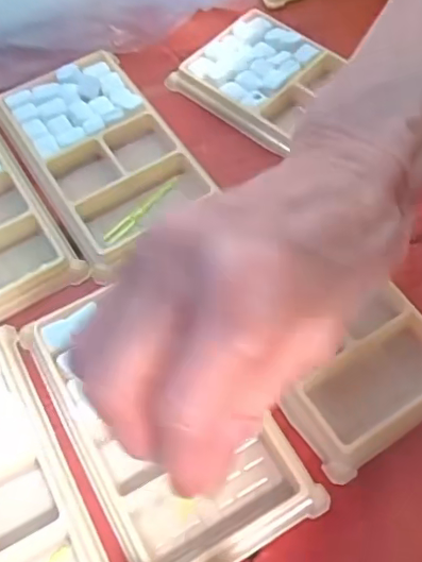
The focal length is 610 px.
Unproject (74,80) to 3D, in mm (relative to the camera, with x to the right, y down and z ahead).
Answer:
(-77, -114, 354)

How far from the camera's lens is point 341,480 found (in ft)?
0.809

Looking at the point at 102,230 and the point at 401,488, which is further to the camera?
the point at 102,230

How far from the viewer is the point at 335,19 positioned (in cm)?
40.3

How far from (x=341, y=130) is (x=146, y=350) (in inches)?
3.79

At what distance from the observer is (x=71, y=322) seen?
279mm

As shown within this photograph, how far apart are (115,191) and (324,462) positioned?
0.554 ft

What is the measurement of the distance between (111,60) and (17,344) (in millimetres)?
179

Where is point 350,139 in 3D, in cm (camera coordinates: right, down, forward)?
(4.4, -4.5, 19.3)

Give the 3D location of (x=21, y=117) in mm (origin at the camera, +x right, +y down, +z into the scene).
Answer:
(-104, -90, 345)

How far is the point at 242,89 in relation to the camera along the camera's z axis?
0.346 m

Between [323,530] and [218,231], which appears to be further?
[323,530]

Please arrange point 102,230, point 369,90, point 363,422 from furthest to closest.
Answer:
1. point 102,230
2. point 363,422
3. point 369,90

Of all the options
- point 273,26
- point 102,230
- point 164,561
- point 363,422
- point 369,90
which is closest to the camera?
point 369,90

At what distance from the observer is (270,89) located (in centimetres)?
34.4

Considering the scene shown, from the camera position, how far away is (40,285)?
0.976 ft

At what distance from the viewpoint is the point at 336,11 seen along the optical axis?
40.3cm

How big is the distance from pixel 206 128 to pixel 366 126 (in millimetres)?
170

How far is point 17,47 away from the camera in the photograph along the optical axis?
14.51 inches

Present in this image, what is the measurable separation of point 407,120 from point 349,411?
12.9 cm

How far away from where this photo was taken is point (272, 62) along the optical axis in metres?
0.355

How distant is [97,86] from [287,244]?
0.777 ft
